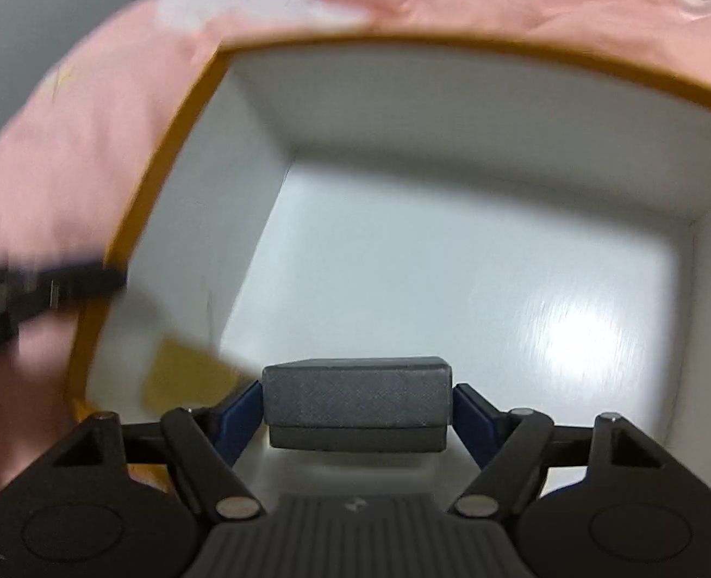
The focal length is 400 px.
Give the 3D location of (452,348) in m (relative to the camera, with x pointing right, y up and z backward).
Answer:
(0.055, -0.034, -0.223)

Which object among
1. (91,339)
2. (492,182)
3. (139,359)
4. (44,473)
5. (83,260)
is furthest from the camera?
(492,182)

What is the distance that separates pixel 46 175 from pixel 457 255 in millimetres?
257

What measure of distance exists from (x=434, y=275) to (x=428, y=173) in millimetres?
70

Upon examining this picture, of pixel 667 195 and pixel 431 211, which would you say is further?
pixel 431 211

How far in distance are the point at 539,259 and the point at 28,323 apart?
0.261 meters

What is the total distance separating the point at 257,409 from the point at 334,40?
0.535ft

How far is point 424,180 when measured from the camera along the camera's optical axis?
25.5 cm

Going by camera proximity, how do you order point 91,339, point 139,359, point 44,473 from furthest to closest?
point 139,359 > point 91,339 > point 44,473

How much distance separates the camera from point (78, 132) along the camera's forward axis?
19.8 centimetres

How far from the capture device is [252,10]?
0.264m

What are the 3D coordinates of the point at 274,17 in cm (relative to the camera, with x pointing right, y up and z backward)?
(-6.5, 21.6, -26.6)

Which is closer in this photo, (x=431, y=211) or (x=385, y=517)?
(x=385, y=517)

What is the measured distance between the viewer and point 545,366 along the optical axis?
0.670 ft

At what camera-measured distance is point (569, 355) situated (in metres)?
0.201

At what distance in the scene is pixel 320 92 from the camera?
0.693 feet

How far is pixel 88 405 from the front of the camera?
175mm

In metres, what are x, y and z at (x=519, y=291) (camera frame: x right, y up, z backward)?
(0.094, -0.001, -0.220)

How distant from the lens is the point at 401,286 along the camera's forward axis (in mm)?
243

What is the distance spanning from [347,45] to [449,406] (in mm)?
163

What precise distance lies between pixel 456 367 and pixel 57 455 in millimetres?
198

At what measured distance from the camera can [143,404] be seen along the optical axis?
213mm

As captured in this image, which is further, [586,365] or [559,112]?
[586,365]
